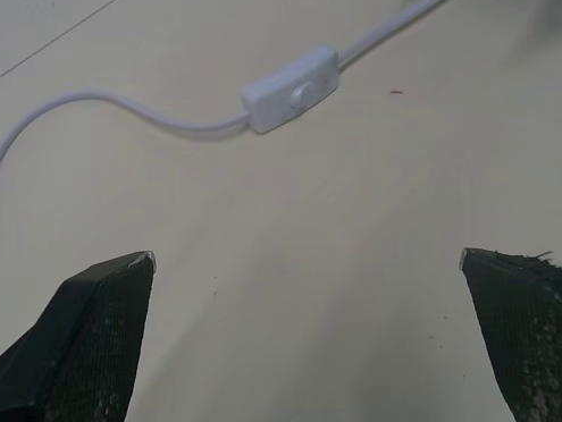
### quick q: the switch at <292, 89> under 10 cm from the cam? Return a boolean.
False

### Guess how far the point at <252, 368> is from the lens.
16.2 cm

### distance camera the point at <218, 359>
16.5 cm

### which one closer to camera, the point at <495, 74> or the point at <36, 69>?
The point at <495, 74>

